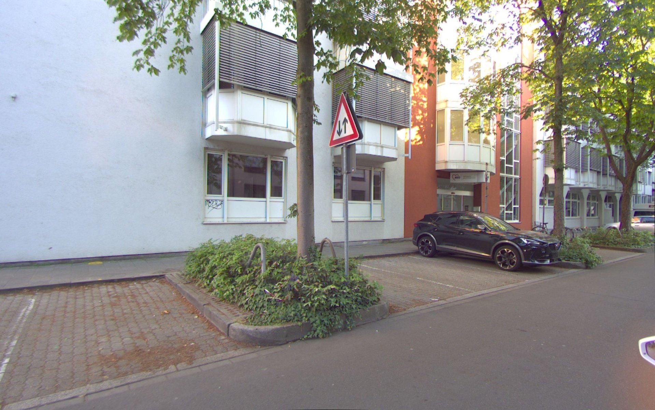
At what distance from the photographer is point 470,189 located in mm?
19565

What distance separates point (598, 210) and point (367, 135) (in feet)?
101

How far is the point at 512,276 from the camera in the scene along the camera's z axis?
805 cm

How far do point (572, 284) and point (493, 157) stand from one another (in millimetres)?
14732

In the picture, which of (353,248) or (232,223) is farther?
(353,248)

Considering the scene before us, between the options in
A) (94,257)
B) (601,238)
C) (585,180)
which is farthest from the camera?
(585,180)

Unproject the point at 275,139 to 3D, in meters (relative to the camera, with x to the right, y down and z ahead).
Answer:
(-1.63, -1.96, 10.11)

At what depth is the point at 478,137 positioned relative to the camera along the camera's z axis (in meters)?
16.6

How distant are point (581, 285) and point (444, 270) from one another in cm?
280

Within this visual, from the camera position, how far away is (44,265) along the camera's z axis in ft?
24.4

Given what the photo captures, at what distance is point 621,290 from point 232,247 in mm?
7439

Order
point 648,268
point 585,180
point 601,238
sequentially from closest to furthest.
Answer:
point 648,268, point 601,238, point 585,180

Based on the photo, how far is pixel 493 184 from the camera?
20.3 m

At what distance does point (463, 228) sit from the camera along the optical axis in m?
10.2

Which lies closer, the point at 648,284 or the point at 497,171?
the point at 648,284

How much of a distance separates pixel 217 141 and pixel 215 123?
4.53 ft

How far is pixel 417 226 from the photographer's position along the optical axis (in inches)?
458

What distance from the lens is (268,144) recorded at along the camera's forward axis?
35.6ft

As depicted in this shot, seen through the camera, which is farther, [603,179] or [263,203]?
[603,179]

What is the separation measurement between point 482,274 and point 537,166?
753 inches

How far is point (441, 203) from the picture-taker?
2132 cm

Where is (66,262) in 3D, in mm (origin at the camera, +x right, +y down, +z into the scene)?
(-6044, 1222, 7702)

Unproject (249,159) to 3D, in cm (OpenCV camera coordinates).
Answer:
(-348, -200, 1446)
